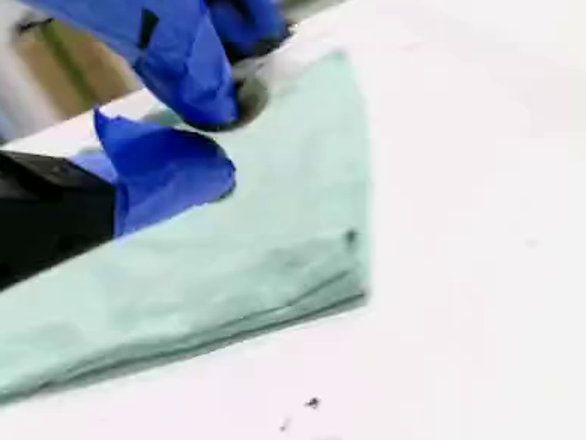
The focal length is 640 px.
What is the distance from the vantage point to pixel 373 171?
8.70 inches

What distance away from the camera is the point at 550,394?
112 mm

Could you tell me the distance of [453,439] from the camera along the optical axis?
0.112m

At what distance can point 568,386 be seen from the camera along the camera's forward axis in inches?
4.42

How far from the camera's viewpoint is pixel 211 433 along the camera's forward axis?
0.138 m

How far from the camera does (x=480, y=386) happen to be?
0.120 meters
